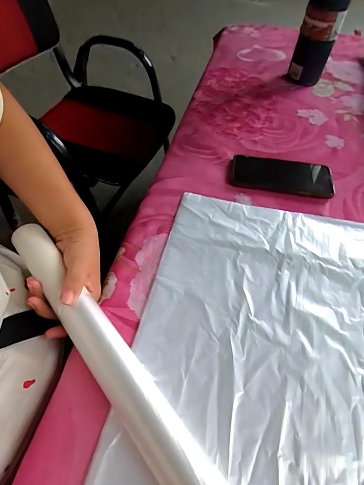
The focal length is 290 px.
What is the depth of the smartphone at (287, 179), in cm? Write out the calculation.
Opposite edges: (228, 169), (333, 184)
True size parallel to the image plane ≈ 18.1 cm
Size in pixels = √((333 − 228)² + (184 − 169)²) = 106 px
Depth = focal length × true size ÷ size in pixels = 290 × 18.1 ÷ 106 = 49.5 cm
